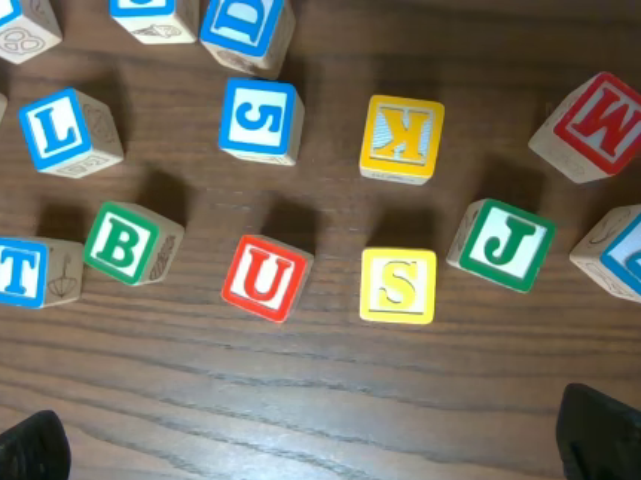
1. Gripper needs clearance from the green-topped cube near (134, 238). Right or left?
Right.
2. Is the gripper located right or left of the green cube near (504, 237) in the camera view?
Left.
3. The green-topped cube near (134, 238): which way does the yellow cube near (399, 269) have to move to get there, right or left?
Left.
